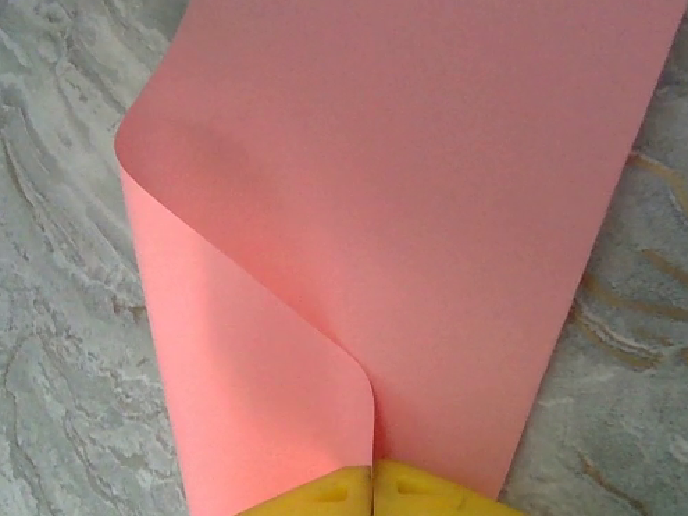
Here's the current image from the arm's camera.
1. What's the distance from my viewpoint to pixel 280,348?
0.103m
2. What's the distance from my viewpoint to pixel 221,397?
0.109m
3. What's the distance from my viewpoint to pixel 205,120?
0.117m
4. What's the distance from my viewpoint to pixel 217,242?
0.111m
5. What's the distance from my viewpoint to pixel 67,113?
0.146m
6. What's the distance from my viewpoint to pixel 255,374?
0.105m
